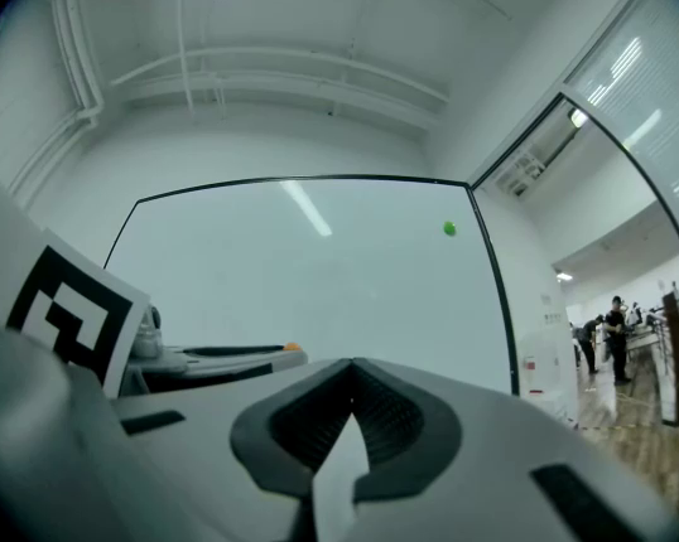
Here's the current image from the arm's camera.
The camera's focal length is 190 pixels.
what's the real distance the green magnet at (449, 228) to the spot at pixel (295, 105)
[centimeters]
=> About 224.9 centimeters apart.
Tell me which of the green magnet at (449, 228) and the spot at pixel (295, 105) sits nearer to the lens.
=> I'd say the green magnet at (449, 228).
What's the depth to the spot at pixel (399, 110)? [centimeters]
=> About 144.8 centimeters from the camera.
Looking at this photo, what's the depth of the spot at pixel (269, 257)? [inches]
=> Estimated at 15.0 inches.
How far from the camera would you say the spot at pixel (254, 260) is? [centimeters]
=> I'd estimate 38.0 centimeters.
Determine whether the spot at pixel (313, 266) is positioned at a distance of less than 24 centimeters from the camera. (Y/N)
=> N.
